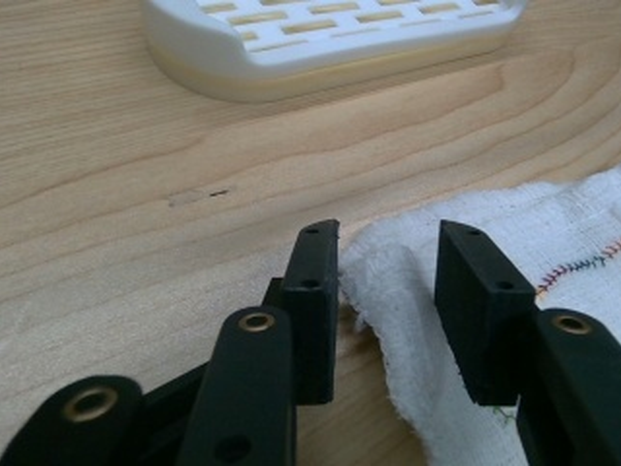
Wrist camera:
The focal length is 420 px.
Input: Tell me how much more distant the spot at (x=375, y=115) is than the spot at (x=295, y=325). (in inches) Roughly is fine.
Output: 3 inches
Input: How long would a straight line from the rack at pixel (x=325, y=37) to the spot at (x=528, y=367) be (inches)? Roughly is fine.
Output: 5 inches
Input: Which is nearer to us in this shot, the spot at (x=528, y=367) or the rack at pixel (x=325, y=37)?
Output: the spot at (x=528, y=367)
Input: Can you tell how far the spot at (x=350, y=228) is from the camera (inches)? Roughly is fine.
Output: 5 inches
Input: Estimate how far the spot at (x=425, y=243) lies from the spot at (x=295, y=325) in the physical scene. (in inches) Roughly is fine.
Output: 2 inches
